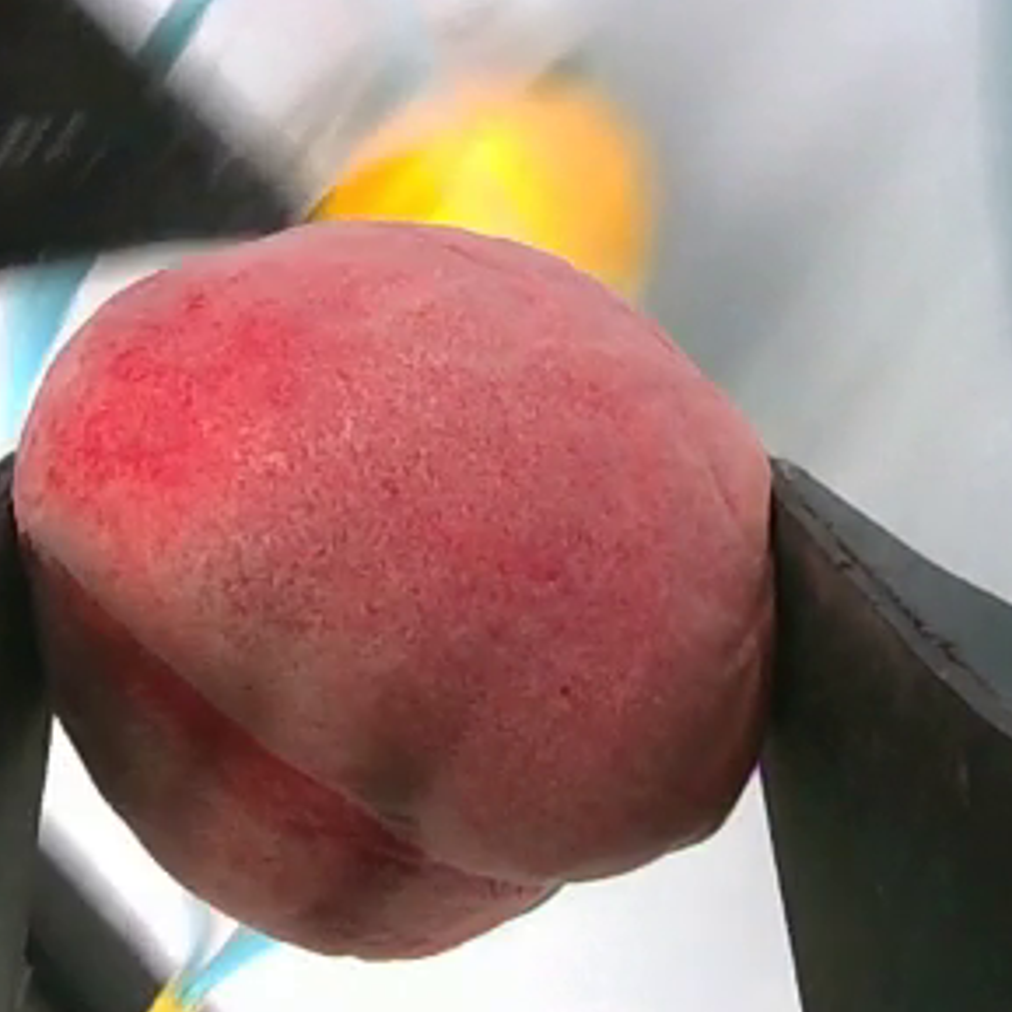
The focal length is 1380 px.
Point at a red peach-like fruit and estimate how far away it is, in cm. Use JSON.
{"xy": [407, 537], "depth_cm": 10.6}
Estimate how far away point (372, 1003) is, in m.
0.433
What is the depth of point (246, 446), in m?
0.109
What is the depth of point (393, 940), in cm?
12.1
